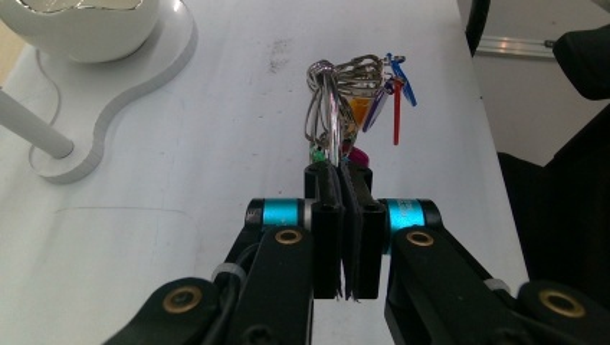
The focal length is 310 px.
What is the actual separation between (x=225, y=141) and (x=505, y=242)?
0.851ft

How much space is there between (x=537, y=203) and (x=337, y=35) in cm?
31.3

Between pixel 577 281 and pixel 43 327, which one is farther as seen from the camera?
pixel 577 281

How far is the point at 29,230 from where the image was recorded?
263 mm

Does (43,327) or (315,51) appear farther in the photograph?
(315,51)

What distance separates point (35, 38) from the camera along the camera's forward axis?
0.27 meters

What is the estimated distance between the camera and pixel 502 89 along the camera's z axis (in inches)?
44.33

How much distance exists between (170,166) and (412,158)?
22.3cm

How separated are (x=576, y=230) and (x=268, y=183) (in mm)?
328

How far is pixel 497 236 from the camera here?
257 mm

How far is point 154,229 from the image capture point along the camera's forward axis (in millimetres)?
263

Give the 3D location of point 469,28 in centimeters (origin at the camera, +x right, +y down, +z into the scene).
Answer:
(18.7, -16.5, 35.3)

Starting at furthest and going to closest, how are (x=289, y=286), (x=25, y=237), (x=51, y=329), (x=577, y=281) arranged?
1. (x=577, y=281)
2. (x=25, y=237)
3. (x=51, y=329)
4. (x=289, y=286)

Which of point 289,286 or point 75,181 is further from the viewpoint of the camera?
point 75,181

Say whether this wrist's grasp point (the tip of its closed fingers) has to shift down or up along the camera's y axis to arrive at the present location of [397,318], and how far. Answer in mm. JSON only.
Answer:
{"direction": "down", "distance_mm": 25}

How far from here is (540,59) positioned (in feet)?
3.87

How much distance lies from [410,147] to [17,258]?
13.73 inches

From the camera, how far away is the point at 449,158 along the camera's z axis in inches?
11.30

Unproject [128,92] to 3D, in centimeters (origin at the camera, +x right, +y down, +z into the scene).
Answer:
(-17.6, -8.0, 30.9)

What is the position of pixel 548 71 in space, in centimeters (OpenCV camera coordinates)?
(90.9, -37.9, 115.6)

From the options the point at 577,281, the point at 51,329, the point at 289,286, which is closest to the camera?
the point at 289,286

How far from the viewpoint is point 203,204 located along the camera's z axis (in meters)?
0.27

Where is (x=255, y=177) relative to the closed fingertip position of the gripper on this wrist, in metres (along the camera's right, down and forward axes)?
(-0.054, -0.003, 0.168)

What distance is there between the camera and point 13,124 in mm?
236

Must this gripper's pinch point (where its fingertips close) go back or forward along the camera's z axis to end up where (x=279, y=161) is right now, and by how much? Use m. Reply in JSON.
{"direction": "forward", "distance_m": 0.174}

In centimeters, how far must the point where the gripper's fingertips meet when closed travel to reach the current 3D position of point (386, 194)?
17.1

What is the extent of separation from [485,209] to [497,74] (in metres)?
1.12
